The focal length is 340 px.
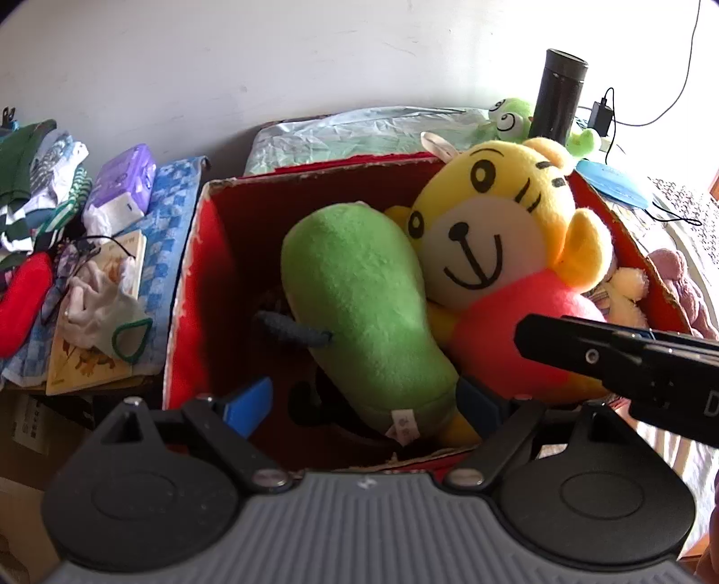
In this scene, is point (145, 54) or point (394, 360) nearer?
point (394, 360)

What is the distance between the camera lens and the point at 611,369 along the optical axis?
0.080 m

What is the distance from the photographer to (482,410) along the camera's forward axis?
0.365ft

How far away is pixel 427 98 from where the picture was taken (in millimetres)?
551

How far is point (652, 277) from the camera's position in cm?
16.3

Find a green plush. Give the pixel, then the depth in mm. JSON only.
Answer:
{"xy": [360, 306], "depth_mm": 149}

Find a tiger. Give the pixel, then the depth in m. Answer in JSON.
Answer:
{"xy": [499, 234], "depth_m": 0.160}

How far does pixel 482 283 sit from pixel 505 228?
32 millimetres

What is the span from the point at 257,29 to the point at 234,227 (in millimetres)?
431

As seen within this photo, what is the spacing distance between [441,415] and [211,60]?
61.6 cm

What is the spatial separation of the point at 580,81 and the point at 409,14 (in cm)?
30.8

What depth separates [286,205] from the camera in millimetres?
223

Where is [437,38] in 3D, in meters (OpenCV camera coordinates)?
(0.117, -0.461, 0.452)

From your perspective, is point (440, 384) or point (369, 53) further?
point (369, 53)

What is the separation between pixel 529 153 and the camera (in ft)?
0.524

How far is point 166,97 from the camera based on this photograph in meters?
0.443

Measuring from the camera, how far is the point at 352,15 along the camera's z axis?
403mm

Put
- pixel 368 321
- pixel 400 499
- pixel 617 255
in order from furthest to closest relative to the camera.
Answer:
pixel 617 255 > pixel 368 321 > pixel 400 499

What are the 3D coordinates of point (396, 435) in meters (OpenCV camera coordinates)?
(0.012, 0.066, 0.151)
